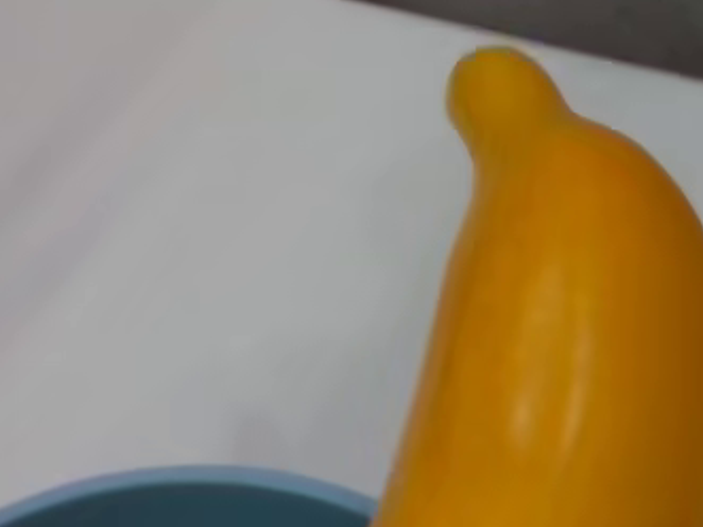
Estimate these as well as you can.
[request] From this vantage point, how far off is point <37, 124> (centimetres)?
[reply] 45.8 centimetres
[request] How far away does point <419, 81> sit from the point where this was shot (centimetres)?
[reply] 43.3 centimetres
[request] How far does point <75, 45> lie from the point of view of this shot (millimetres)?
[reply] 483 millimetres
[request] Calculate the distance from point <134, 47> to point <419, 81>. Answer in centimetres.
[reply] 11.2 centimetres
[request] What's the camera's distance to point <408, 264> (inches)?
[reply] 15.0 inches
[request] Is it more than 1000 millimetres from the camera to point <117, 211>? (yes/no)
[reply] no
